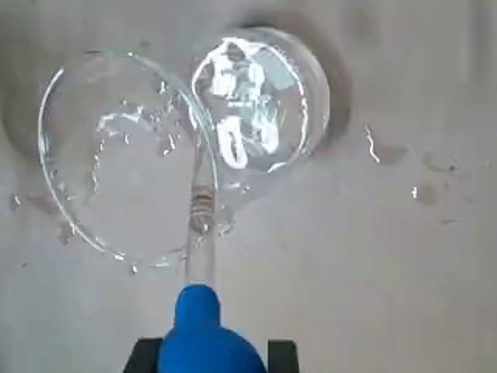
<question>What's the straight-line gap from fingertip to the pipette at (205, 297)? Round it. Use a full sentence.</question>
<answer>Right now, the pipette at (205, 297) is 2 cm from the gripper tips.</answer>
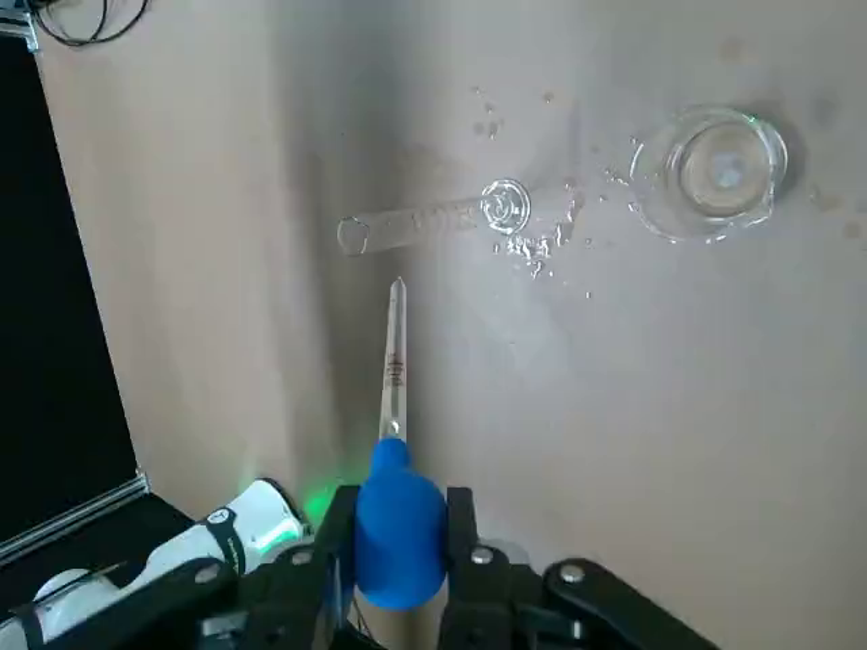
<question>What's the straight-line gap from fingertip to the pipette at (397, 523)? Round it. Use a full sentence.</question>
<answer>Right now, the pipette at (397, 523) is 3 cm from the gripper tips.</answer>
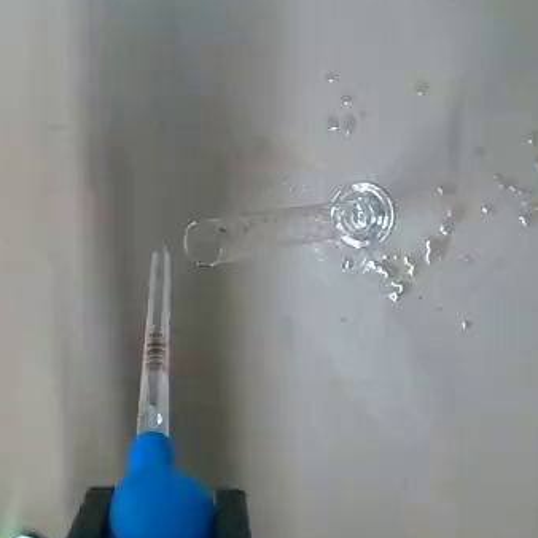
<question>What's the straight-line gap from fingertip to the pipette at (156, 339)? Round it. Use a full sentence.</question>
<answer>Right now, the pipette at (156, 339) is 8 cm from the gripper tips.</answer>
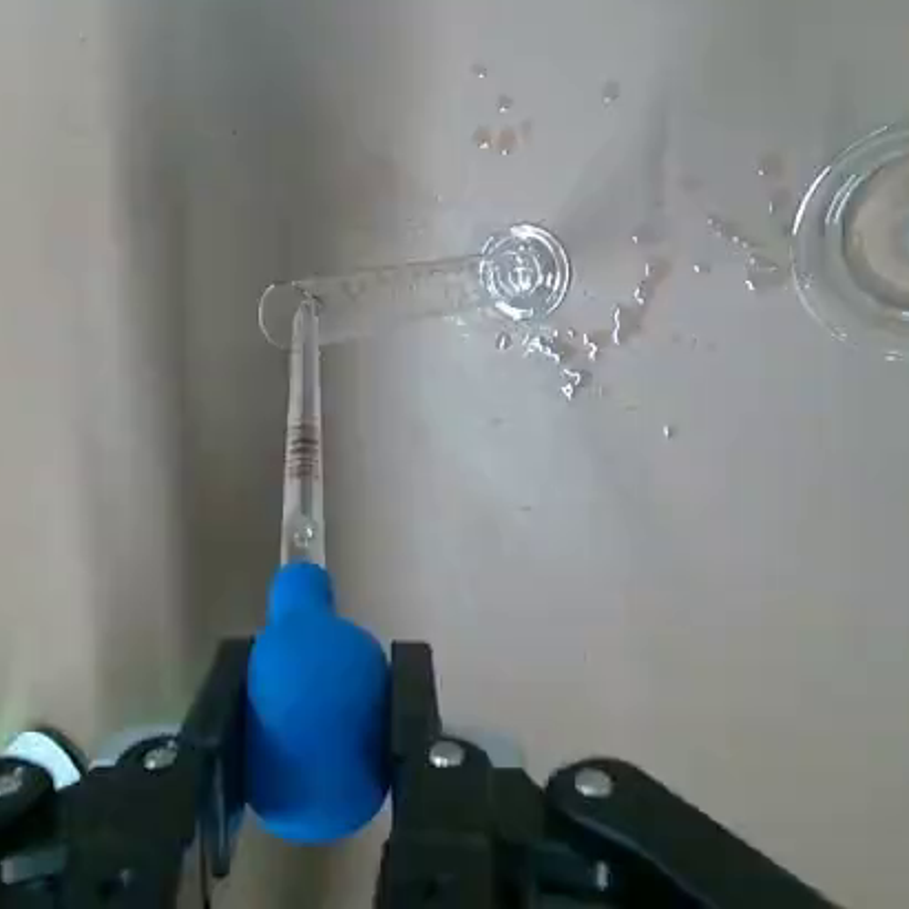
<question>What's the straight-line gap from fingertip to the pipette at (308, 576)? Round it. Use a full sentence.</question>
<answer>Right now, the pipette at (308, 576) is 2 cm from the gripper tips.</answer>
